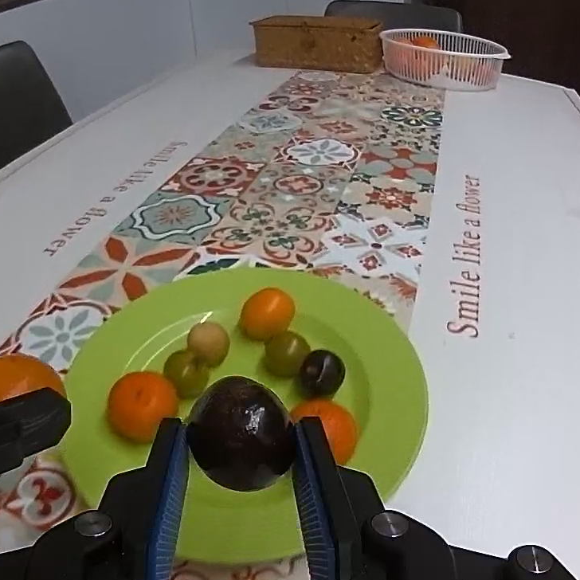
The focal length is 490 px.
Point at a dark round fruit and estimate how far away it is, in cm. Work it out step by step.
Location: (239, 432)
Edge pixels: (205, 391), (277, 478)
Size in the image = √((277 − 205)² + (478 − 391)²) = 113 px
Real size ≈ 2.7 cm
Depth = focal length × real size ÷ size in the image = 490 × 2.7 ÷ 113 = 11.7 cm
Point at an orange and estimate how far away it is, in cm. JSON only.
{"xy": [142, 399], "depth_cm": 26.1}
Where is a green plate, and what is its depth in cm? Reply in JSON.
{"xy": [225, 525], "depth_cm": 22.2}
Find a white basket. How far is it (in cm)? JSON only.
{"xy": [464, 61], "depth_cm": 74.3}
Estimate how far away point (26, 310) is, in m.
0.391
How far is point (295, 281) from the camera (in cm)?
35.5
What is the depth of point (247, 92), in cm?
81.0
